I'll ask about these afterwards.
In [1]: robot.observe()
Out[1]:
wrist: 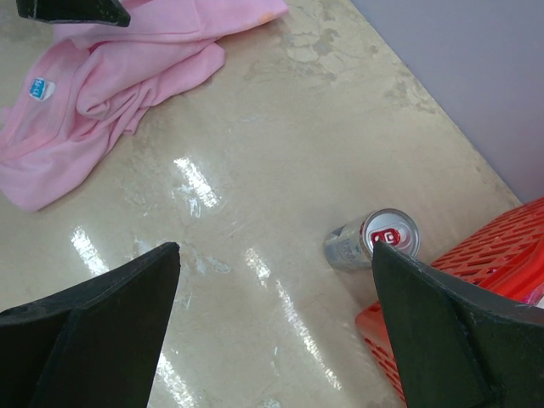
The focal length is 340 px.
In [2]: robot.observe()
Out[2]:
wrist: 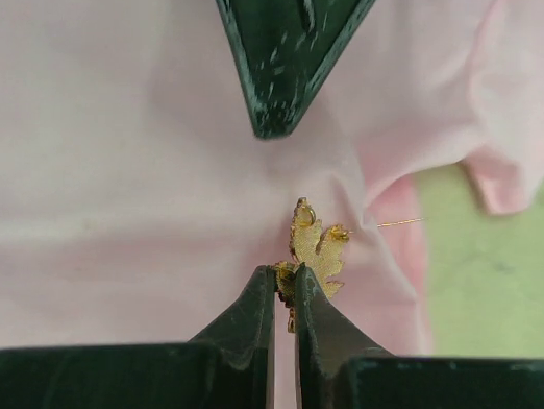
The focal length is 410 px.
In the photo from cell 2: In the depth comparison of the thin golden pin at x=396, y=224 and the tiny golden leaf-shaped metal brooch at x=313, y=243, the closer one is the tiny golden leaf-shaped metal brooch.
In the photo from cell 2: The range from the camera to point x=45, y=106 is 225 mm.
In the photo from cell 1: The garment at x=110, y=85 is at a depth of 353 mm.
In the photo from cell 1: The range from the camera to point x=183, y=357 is 370 mm.
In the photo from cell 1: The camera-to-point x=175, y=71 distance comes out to 410 mm.
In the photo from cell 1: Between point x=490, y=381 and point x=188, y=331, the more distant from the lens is point x=188, y=331.
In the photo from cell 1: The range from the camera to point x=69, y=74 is 344 mm.
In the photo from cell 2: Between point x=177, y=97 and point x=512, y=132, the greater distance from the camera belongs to point x=512, y=132.
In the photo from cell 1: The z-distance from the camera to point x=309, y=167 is 430 mm.
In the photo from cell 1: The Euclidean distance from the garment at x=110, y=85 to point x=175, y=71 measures 86 mm.
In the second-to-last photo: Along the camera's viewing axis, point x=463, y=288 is 90 mm out.
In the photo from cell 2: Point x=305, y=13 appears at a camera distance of 115 mm.
